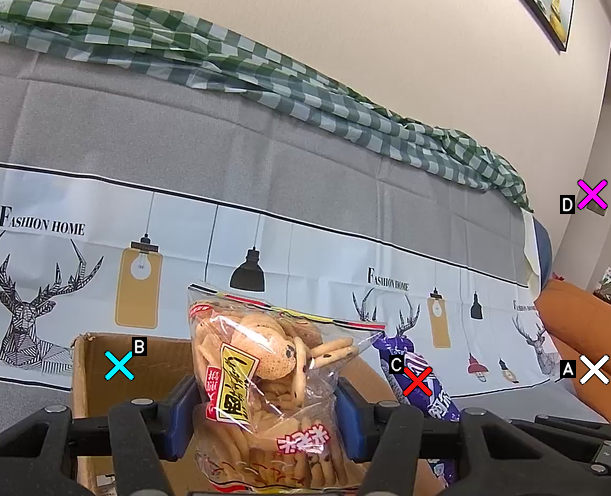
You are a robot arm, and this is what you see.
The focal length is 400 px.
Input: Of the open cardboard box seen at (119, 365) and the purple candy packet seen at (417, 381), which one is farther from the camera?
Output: the open cardboard box
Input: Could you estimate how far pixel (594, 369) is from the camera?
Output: 938 millimeters
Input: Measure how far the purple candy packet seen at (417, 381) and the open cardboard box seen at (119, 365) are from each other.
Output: 234 millimeters
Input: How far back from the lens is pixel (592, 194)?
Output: 2454 millimeters
